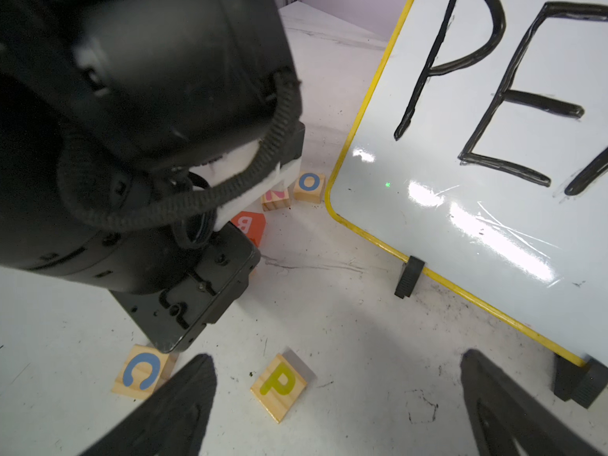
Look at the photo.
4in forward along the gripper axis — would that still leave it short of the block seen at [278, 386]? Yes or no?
No
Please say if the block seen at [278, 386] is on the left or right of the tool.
Should be left.
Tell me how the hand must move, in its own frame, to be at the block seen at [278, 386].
It's 4.1cm left, 9.8cm down and 5.4cm forward.
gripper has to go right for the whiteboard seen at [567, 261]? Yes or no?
Yes
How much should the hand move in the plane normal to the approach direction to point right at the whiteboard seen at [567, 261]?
The gripper should go 17.2cm right and 2.8cm down.
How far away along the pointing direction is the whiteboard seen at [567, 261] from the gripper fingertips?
10.0cm forward.
